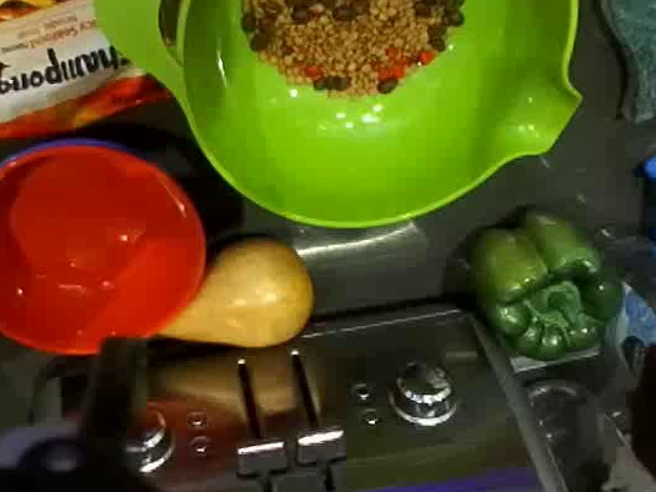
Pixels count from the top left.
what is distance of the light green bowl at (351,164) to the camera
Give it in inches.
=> 20.4
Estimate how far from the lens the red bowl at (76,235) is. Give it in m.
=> 0.536
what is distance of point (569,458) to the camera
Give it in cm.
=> 60.9
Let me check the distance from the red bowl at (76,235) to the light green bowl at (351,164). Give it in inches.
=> 6.6
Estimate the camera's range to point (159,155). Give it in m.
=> 0.530
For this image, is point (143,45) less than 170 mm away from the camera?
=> Nope.
